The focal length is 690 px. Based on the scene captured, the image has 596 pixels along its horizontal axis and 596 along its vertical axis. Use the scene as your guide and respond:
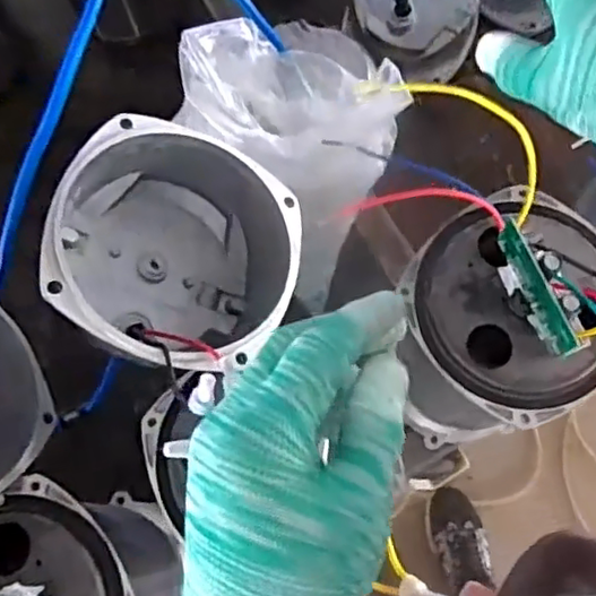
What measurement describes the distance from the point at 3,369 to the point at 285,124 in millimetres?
298

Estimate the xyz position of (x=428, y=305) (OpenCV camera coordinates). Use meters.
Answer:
(0.079, 0.005, 0.410)

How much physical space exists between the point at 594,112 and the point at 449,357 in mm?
162

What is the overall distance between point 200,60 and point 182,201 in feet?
0.448

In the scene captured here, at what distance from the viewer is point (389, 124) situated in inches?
22.75

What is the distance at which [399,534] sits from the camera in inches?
52.63

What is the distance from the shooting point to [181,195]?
45.0 centimetres

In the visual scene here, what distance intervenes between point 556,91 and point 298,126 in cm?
30.9

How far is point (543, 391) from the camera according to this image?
1.274 ft

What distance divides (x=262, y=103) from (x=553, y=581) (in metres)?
0.504

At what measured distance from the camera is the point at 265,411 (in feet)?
0.820

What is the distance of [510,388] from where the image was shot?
39.3 cm

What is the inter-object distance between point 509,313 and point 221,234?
0.191 meters

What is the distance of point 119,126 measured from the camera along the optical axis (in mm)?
381

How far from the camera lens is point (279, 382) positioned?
0.257 m

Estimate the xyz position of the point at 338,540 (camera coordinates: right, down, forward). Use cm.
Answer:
(1.5, 8.5, 24.1)

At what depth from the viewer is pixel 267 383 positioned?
26.0 cm

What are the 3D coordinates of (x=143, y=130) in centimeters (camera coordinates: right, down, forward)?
(-8.3, -9.1, 38.3)
